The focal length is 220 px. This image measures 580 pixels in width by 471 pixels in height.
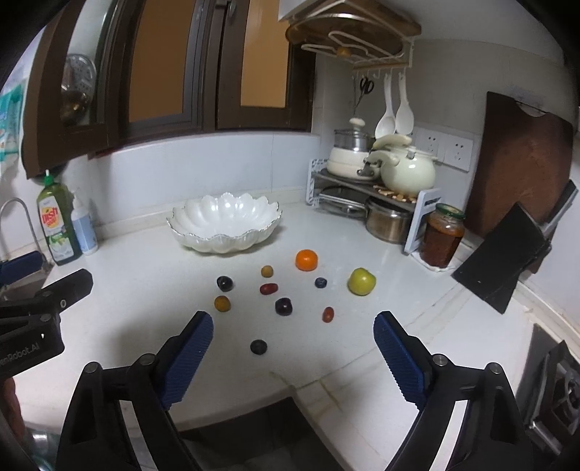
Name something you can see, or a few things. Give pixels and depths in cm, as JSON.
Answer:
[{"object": "scalloped bowl", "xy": [225, 226], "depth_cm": 58.2}, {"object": "small rack", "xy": [372, 192], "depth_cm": 53.6}, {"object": "pale speckled bench", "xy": [145, 283], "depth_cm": 36.7}, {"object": "yellow-green apple-like fruit", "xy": [361, 282], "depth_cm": 36.3}]

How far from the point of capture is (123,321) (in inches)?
10.91

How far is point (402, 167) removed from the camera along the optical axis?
47.6 cm

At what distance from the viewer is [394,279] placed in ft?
1.400

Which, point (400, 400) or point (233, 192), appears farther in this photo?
point (233, 192)

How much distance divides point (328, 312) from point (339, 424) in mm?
171

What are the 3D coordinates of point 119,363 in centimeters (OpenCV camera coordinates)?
(-24.5, 16.1, 21.1)

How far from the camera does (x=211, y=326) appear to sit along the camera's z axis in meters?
0.103

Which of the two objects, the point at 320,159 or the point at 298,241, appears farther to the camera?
the point at 320,159

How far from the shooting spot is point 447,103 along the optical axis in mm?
413

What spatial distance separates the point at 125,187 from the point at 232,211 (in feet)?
1.112

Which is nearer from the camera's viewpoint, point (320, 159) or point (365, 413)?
point (365, 413)

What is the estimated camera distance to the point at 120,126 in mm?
483

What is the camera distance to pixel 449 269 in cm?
46.6

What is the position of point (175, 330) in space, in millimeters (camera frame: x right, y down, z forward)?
(-176, 122, 287)

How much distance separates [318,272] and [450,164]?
1.579 ft

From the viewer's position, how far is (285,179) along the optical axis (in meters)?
0.744

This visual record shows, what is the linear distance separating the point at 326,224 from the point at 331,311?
356mm
